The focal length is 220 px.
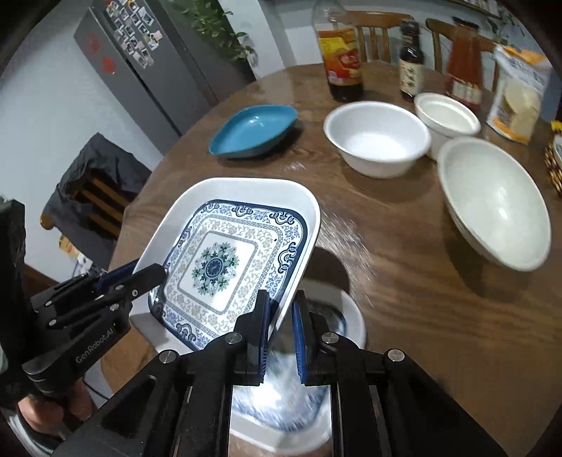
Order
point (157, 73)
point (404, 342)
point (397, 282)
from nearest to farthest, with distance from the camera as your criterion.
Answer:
point (404, 342), point (397, 282), point (157, 73)

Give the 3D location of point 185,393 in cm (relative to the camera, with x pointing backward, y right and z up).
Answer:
(-5.7, -3.3, -5.4)

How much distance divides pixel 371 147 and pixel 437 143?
86 millimetres

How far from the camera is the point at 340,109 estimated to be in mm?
221

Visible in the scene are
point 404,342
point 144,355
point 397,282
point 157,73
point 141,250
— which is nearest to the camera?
point 404,342

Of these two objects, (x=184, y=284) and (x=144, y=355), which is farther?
(x=144, y=355)

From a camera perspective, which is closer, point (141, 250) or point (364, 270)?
point (364, 270)

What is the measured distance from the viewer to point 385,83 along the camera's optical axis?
12.53 inches

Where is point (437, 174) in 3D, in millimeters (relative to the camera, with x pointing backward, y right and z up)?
(-198, 188, 79)

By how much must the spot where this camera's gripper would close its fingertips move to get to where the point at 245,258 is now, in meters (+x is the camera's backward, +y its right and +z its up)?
(-0.021, -0.025, 0.024)

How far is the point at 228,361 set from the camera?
0.212ft

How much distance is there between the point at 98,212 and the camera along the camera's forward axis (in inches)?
26.26

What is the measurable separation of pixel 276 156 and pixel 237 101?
28.3 cm

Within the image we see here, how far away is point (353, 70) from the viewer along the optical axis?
250 mm

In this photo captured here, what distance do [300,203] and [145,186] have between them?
387mm

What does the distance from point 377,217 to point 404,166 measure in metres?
0.06

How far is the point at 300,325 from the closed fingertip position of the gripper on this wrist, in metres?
0.05

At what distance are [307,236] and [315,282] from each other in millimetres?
62

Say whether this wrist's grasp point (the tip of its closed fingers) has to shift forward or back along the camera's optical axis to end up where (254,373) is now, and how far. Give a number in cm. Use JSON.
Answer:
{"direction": "back", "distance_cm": 6.6}

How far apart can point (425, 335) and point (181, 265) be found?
21.5 cm

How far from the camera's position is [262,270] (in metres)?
0.14

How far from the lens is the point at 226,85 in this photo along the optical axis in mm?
1027

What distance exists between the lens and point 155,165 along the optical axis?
1644 millimetres

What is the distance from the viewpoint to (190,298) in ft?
0.50

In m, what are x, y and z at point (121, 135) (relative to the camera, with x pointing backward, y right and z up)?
(-1.262, -1.292, 0.859)

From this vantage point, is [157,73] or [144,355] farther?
[157,73]

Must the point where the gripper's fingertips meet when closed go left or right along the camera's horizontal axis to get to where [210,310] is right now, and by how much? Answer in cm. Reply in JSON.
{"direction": "left", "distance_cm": 5.0}
